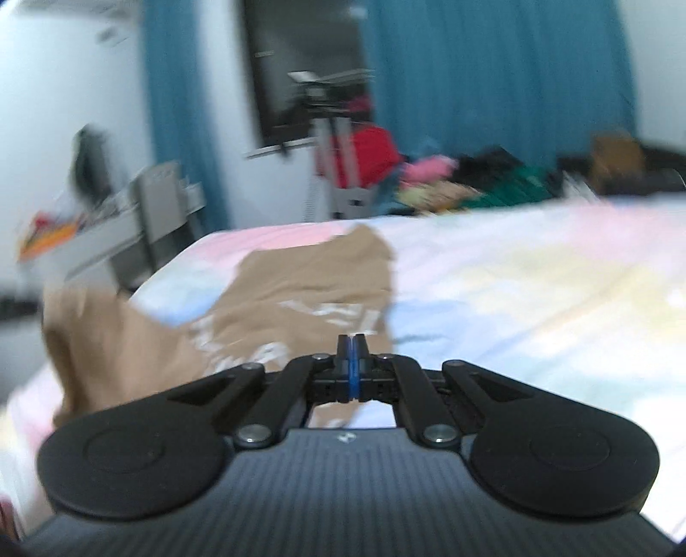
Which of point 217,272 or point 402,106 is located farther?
point 402,106

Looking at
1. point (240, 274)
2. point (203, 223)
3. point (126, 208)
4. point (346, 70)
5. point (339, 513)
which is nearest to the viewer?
point (339, 513)

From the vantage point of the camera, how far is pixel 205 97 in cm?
165.9

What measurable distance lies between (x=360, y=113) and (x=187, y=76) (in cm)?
114.0

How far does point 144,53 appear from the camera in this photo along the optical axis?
1499mm

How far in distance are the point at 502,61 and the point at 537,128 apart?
0.394 meters

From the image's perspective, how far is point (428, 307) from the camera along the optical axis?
0.375m

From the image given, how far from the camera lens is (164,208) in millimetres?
1355

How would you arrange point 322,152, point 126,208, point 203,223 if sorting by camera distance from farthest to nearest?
1. point 203,223
2. point 126,208
3. point 322,152

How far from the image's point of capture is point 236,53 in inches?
61.58

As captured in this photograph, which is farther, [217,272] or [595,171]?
[595,171]

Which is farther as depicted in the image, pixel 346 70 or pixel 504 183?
pixel 346 70

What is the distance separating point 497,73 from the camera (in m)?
1.273

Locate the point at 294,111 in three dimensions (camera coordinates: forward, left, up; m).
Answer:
(1.761, 0.323, 0.948)

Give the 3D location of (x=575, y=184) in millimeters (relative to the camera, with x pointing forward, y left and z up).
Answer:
(1173, -1060, 386)

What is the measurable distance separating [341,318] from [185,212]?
151.0cm

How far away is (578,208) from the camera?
546mm

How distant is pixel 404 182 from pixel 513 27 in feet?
3.546

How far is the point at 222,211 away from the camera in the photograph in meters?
1.928

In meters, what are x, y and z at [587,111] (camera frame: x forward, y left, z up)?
(1.203, -1.300, 0.844)

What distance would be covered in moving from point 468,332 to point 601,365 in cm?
15.1

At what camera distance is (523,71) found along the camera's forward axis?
122.6 centimetres

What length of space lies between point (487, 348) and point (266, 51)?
2078mm
